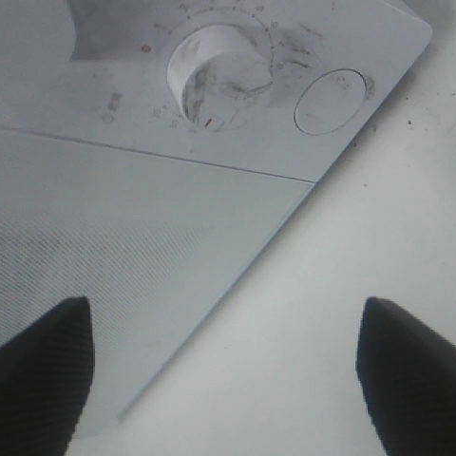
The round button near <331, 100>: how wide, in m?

0.035 m

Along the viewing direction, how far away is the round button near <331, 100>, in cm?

21.6 cm

